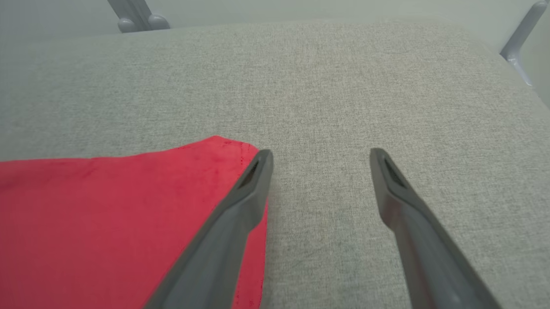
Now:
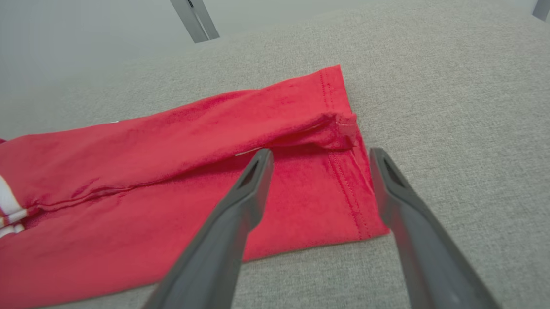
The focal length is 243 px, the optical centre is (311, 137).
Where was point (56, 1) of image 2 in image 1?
out of view
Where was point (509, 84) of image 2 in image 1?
[492, 237]
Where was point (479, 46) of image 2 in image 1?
[461, 149]
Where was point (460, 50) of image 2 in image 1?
[436, 152]
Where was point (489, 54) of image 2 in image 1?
[472, 168]
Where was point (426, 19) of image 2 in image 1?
[399, 78]
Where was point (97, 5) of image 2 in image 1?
out of view
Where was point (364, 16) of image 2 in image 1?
[321, 51]
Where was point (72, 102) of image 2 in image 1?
out of view
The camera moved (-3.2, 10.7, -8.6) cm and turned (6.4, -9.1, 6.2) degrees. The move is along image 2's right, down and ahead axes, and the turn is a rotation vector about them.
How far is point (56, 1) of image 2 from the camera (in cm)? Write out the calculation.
Match in image 1: out of view, so can't triangulate
Depth by eye ≈ 58.3 cm
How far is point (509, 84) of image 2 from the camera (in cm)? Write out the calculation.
Match in image 1: (492, 237)
Lens distortion: small
Corrected for the turn = (492, 237) rotated by (-6.4, 9.1, -6.2) degrees = (588, 262)
Shift in y = 262 − 84 = 178 px
Pixels from centre = 262 − 137 = 125 px
Depth = (focal length × move down − pixels from centre × move ahead) ÷ shift = (243 × 10.7 − 125 × (-8.6)) ÷ 178 = (2600.1 − (-1075)) ÷ 178 = 3675.1 ÷ 178 = 20.6 cm
